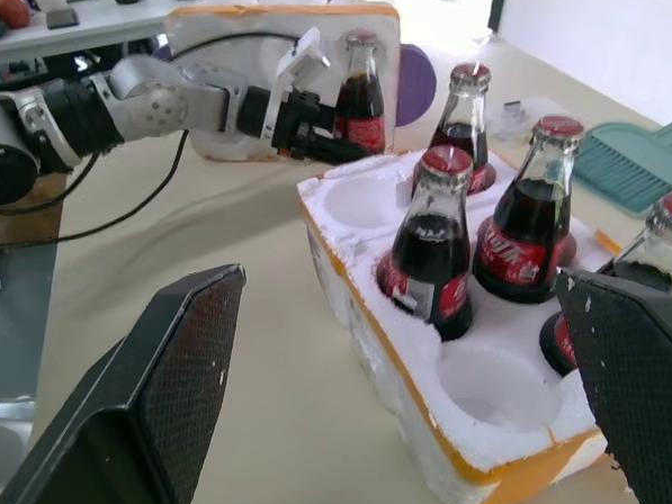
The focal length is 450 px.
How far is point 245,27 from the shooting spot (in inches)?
17.40

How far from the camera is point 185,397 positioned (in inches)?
2.73

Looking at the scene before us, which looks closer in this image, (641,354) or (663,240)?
(641,354)

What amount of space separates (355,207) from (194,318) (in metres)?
0.294

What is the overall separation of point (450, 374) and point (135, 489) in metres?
0.224

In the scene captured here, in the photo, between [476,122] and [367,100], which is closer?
[476,122]

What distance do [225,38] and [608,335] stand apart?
18.27 inches

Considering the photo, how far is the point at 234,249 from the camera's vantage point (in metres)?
0.453

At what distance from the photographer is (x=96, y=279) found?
0.429 meters

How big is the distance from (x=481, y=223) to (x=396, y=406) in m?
0.148

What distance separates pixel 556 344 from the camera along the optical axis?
267 mm

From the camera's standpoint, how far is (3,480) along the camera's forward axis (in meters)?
0.417

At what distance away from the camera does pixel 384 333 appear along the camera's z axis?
0.260 m

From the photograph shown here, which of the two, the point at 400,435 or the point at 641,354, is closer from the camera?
the point at 641,354

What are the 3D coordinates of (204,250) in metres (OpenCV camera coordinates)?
(-0.134, -0.002, 0.453)

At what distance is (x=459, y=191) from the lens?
0.761 ft

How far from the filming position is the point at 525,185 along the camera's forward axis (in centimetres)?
27.4

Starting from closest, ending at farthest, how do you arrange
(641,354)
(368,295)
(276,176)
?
(641,354), (368,295), (276,176)

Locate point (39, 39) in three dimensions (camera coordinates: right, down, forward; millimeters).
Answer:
(-720, -517, 1068)

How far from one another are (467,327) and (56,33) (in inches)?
49.71

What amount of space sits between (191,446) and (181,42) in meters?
0.479

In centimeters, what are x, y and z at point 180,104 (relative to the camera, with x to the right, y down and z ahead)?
(-13.5, -12.9, 38.4)

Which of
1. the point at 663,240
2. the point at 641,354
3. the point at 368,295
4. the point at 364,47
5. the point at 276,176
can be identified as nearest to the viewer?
the point at 641,354
